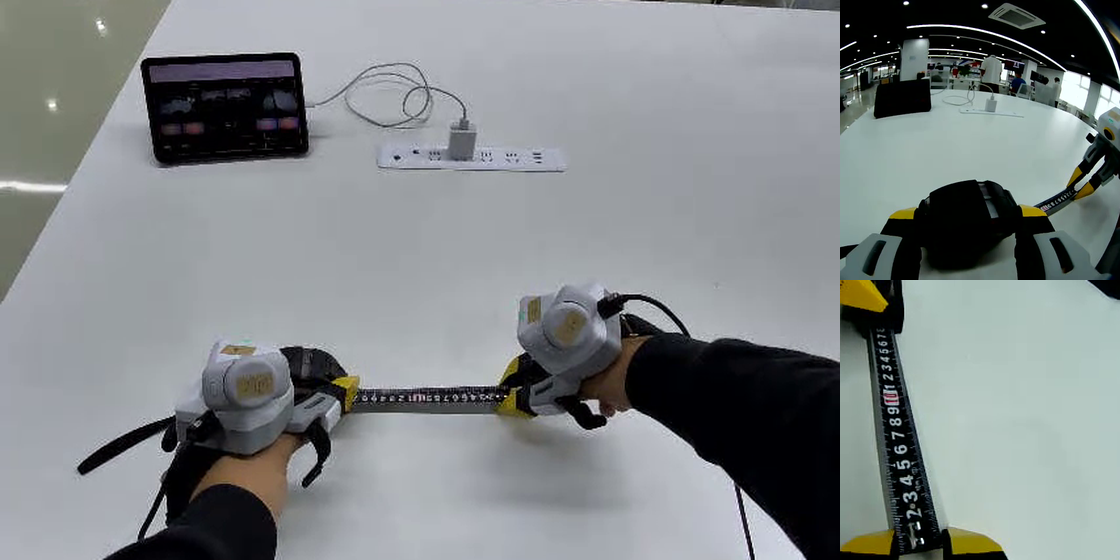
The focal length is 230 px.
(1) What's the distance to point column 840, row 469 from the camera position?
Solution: Roughly 12.7 cm.
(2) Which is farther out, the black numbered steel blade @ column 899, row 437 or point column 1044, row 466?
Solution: I'd go with point column 1044, row 466.
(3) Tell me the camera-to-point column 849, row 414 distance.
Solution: Approximately 14.8 cm.
